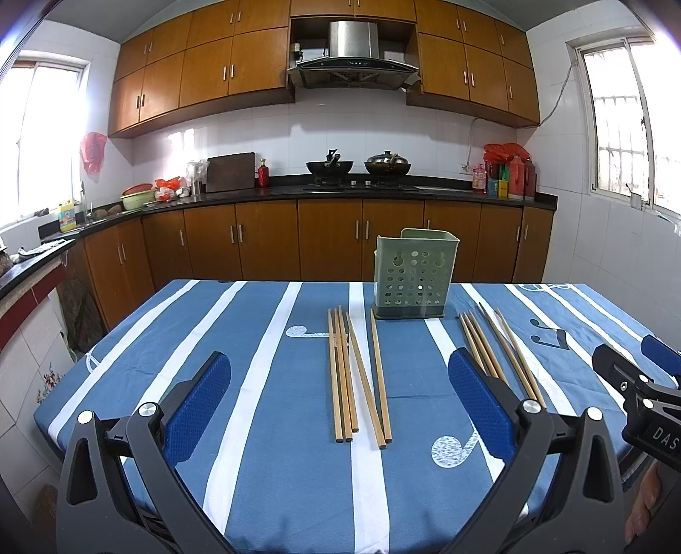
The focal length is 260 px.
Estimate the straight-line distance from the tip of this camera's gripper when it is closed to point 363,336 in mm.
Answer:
275

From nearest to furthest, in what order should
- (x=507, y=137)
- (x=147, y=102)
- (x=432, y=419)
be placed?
(x=432, y=419) < (x=147, y=102) < (x=507, y=137)

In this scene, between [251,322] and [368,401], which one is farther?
[251,322]

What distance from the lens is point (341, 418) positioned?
0.249 m

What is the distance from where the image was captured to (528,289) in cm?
55.0

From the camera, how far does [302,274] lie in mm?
1621

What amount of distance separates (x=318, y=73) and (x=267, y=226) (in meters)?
1.110

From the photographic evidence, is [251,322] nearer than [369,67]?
Yes

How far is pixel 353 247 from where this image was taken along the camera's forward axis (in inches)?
61.91

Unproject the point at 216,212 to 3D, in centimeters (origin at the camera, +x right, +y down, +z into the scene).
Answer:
(-74.6, -39.3, 144.4)

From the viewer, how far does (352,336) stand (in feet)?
1.288

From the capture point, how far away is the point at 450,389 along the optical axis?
0.280 m

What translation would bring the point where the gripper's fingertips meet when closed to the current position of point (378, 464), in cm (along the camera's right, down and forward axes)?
(3.6, 13.7, 6.4)

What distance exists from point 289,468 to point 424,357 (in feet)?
0.760

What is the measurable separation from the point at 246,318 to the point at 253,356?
0.107 metres

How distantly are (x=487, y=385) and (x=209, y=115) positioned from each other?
7.847ft

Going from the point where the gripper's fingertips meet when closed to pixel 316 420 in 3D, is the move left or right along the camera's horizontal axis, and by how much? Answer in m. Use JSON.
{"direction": "left", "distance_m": 0.024}

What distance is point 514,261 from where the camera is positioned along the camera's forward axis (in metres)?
1.643

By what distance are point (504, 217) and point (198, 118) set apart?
8.208ft

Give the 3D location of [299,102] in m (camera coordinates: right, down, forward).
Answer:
(-0.315, -1.358, 1.705)

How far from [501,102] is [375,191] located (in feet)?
4.339

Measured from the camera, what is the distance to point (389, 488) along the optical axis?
17.0cm

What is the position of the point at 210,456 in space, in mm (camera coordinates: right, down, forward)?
(-124, 173, 187)

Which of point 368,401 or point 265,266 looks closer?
point 368,401

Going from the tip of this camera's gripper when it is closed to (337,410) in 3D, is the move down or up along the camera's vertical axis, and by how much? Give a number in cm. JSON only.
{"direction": "down", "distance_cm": 10.8}

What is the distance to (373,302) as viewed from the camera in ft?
1.580

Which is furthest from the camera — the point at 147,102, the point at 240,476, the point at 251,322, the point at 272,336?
the point at 147,102
